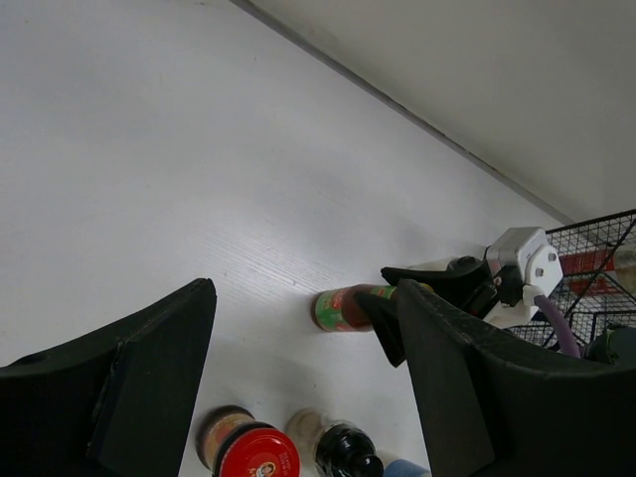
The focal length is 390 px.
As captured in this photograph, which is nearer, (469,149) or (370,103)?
(370,103)

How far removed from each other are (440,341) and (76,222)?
1.359 feet

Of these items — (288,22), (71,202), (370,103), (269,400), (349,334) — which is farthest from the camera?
(370,103)

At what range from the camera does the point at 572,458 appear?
0.173 feet

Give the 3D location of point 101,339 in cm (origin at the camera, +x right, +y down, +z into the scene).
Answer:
(-4.9, 2.2, 8.7)

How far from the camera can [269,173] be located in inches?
19.95

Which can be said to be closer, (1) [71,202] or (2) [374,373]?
(1) [71,202]

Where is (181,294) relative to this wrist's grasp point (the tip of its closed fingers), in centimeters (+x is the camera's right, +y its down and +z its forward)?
(-3.8, 0.0, -2.7)

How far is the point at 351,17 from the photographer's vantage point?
529mm

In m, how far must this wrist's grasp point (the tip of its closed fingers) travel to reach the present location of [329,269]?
0.369

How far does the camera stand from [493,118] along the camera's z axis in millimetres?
621

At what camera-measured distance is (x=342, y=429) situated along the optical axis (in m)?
0.377

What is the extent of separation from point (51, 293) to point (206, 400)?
189mm

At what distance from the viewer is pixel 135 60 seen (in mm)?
458

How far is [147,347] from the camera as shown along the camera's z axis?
92 mm

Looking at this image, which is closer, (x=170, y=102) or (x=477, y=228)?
(x=170, y=102)

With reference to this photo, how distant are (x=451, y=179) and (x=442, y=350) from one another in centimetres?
60.8

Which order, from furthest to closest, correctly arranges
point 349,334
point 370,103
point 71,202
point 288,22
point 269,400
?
point 370,103, point 288,22, point 349,334, point 269,400, point 71,202

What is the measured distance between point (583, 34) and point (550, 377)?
1.862 feet

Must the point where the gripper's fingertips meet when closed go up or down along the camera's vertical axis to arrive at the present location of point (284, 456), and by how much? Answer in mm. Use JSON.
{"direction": "down", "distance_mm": 155}

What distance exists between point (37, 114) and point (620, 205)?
0.925 metres

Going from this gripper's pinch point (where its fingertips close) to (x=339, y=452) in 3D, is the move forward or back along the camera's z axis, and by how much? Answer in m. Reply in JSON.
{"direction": "forward", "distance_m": 0.210}

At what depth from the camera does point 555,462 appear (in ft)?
0.186

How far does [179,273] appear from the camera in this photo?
1.419ft

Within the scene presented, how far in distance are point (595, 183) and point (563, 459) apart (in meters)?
0.798

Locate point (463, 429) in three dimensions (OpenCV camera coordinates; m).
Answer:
(0.031, 0.040, 0.083)

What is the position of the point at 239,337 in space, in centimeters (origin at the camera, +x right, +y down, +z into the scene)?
(-9.3, 10.8, 44.8)
